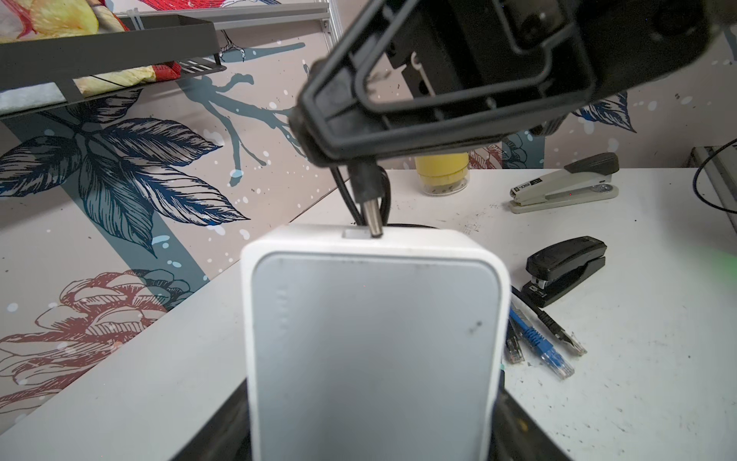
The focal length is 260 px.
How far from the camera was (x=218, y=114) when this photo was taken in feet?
1.827

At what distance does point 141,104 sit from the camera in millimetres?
462

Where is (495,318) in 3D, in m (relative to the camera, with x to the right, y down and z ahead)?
(0.033, 0.023, 0.067)

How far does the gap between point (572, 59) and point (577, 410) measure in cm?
25.1

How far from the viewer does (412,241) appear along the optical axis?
0.069m

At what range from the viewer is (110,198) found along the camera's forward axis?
17.46 inches

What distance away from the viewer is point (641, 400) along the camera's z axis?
0.657 feet

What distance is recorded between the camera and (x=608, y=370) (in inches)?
8.71

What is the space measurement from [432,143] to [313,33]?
2.622 ft

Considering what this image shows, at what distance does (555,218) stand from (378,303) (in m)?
0.441

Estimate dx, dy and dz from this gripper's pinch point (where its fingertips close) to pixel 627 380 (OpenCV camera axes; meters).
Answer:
(0.215, 0.069, 0.119)

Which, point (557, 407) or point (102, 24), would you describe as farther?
point (102, 24)

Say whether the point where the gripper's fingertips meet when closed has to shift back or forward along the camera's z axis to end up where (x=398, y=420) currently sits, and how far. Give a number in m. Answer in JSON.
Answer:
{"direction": "back", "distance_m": 0.023}

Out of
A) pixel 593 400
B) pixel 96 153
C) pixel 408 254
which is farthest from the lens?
pixel 96 153

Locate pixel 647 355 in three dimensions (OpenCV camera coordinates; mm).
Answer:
(242, 106, 223)

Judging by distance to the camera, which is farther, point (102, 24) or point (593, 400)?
point (102, 24)

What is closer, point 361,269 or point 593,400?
point 361,269

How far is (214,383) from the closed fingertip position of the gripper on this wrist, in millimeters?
322

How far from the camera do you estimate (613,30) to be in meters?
0.066

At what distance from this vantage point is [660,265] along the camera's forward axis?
11.35 inches

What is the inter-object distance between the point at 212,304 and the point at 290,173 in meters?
0.363

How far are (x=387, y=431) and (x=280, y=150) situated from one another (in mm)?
685

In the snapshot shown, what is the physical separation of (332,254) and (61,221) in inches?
22.75

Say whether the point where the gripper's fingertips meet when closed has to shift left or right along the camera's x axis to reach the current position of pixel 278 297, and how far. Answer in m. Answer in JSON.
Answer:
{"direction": "left", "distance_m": 0.022}

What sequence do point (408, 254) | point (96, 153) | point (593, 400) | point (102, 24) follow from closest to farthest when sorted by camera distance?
point (408, 254), point (593, 400), point (102, 24), point (96, 153)

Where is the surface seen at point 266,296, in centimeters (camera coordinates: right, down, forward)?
(-2.5, 1.7, 6.6)

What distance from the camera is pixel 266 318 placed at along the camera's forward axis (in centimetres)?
6.7
